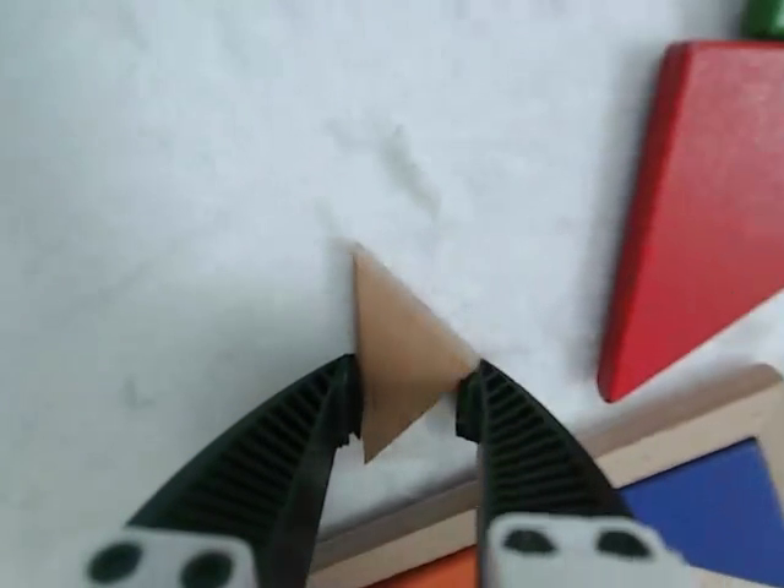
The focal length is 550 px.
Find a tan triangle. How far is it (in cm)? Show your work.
Pixel: (414, 360)
Edge pixels: (358, 355), (469, 349)
Apparent span = sqrt((469 - 358)^2 + (355 - 349)^2) = 111 px
Actual span ≈ 2.5 cm
Distance = focal length * actual span / apparent span = 550 * 2.5 / 111 = 12.4 cm
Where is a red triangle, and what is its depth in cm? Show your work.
Pixel: (703, 248)
Edge pixels: (686, 353), (747, 43)
Apparent span = sqrt((747 - 686)^2 + (353 - 43)^2) = 316 px
Actual span ≈ 6.1 cm
Distance = focal length * actual span / apparent span = 550 * 6.1 / 316 = 10.6 cm
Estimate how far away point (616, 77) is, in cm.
10.6
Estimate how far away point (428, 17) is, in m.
0.103
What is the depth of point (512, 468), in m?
0.092
